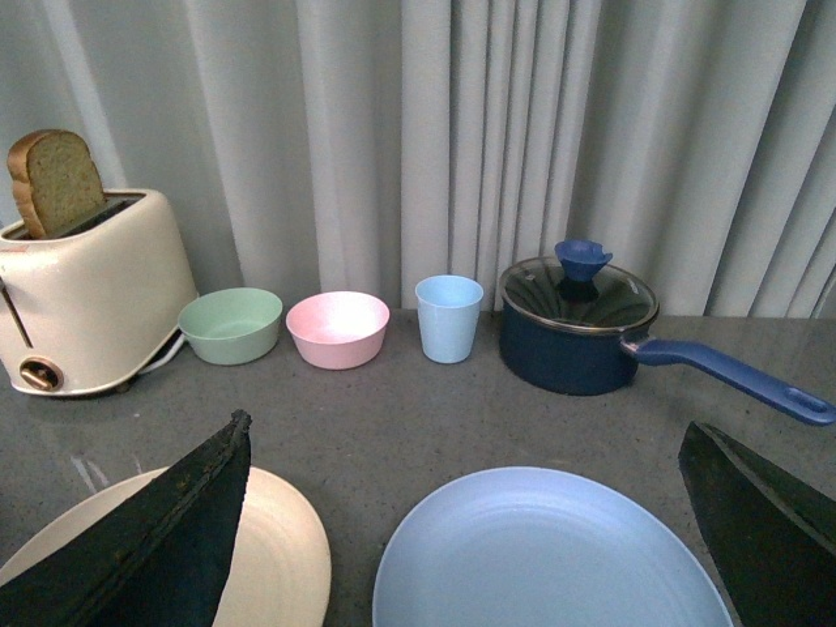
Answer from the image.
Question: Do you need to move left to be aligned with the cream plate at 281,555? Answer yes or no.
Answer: Yes.

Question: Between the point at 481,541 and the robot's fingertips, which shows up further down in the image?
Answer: The point at 481,541.

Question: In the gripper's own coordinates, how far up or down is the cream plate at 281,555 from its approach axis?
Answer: Down by 257 mm.

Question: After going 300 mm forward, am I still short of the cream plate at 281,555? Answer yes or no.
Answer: No.

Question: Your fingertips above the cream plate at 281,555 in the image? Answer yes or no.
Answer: Yes.

